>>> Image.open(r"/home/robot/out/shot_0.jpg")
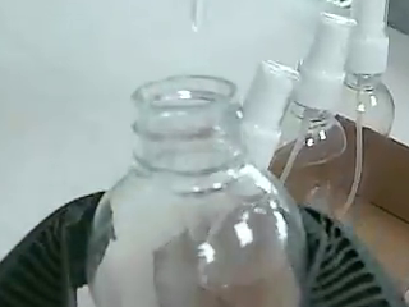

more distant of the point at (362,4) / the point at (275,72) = point at (362,4)
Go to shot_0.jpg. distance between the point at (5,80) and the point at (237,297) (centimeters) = 46.5
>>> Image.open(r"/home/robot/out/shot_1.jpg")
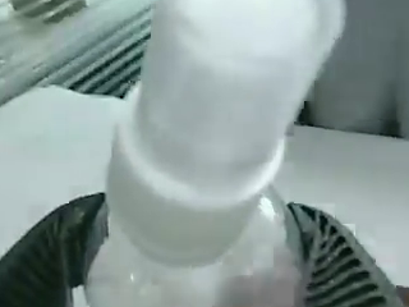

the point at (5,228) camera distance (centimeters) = 52.6
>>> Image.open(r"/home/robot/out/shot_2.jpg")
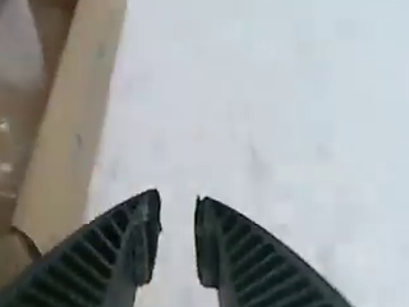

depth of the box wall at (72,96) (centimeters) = 21.3
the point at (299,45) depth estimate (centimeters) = 27.6
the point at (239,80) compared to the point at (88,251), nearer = point at (88,251)
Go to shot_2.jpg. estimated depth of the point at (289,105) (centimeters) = 25.5
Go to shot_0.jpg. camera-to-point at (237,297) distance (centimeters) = 11.0
